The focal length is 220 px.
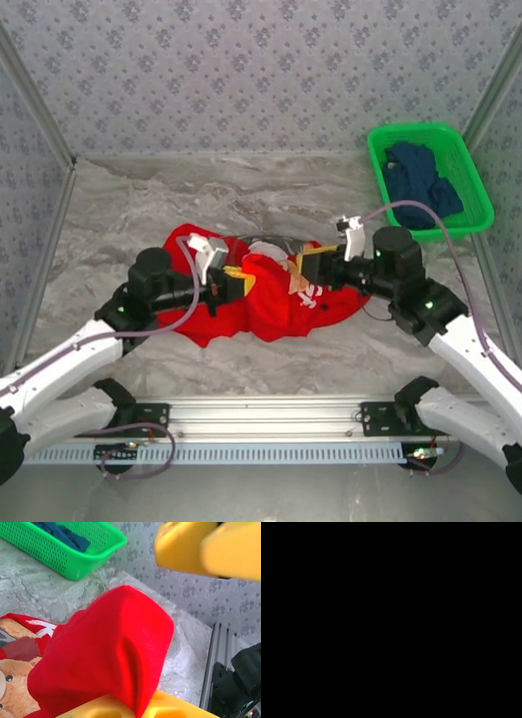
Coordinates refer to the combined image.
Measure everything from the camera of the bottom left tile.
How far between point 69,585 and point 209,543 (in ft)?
1.542

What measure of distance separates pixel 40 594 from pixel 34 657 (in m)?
0.202

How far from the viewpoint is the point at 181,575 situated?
27.63 inches

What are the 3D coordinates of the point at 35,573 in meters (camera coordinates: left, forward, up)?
(0.223, 0.505, 0.110)

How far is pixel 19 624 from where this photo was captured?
1.065ft

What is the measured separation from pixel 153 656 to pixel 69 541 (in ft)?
1.922

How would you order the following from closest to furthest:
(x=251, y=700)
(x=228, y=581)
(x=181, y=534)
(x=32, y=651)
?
(x=181, y=534) < (x=32, y=651) < (x=251, y=700) < (x=228, y=581)

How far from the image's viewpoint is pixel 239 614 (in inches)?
26.88

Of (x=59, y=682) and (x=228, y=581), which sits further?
(x=228, y=581)

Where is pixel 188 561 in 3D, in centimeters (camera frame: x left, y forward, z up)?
(-3.9, 14.3, 4.0)

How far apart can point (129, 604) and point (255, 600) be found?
26.87 inches

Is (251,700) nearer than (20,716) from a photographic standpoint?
No

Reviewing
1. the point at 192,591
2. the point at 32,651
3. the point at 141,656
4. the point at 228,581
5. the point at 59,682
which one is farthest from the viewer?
the point at 192,591

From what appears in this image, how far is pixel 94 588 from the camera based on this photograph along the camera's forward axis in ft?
1.837

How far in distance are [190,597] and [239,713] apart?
393 millimetres

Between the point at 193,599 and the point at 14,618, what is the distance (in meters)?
0.557

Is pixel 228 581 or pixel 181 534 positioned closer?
pixel 181 534

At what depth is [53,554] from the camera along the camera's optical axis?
19.49 inches

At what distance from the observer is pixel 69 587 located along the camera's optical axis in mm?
519

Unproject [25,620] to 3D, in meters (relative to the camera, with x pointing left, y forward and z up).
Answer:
(0.166, 0.342, -0.001)

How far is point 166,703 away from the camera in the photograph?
0.243 feet

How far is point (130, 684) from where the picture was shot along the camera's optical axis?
7.4 centimetres

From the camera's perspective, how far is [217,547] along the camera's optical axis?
0.316 ft
